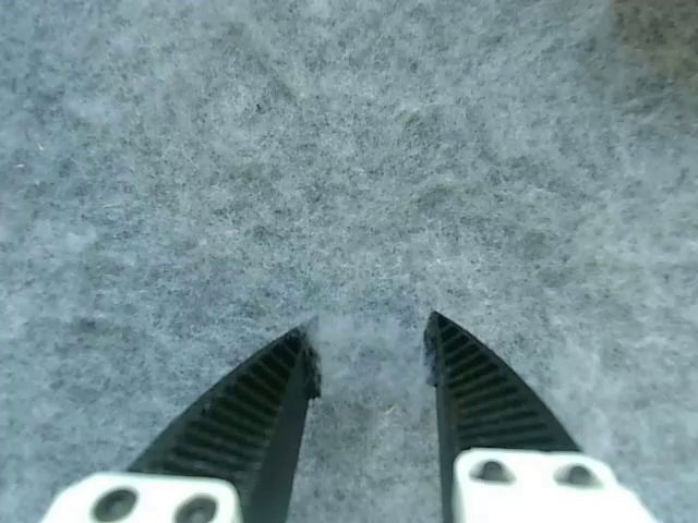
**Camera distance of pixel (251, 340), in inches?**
Roughly 5.2in

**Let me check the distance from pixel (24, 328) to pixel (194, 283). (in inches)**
Roughly 1.9in

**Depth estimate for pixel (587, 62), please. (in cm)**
Roughly 13.1cm

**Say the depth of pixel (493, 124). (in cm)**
Roughly 13.1cm

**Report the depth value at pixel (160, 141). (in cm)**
Roughly 13.6cm

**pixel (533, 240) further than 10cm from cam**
Yes

